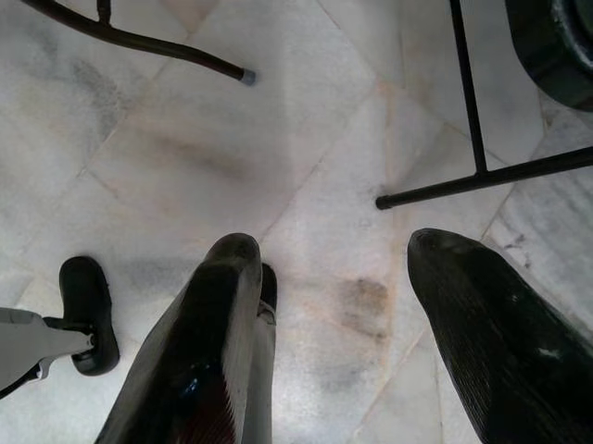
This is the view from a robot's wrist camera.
the spot at pixel (x=457, y=218) depth from viewpoint - 0.683 m
the spot at pixel (x=207, y=260) camera distance - 0.086 m
3D dist the spot at pixel (x=267, y=198) to the spot at pixel (x=520, y=242) - 0.471 m
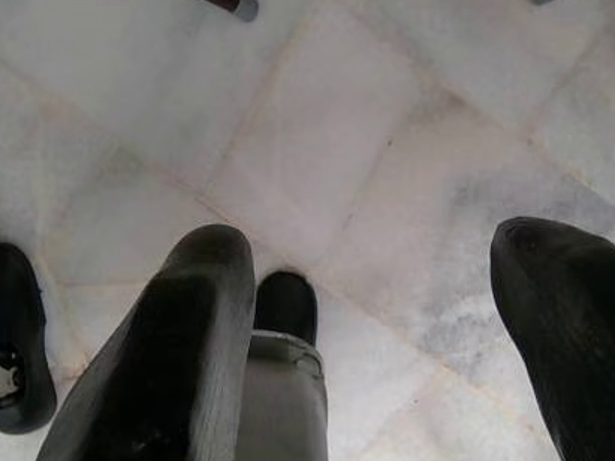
the spot at pixel (x=2, y=240) depth from viewpoint - 0.661 m
the spot at pixel (x=533, y=118) camera distance - 0.661 m
3D dist the spot at pixel (x=524, y=78) to the spot at pixel (x=50, y=349) - 0.595 m
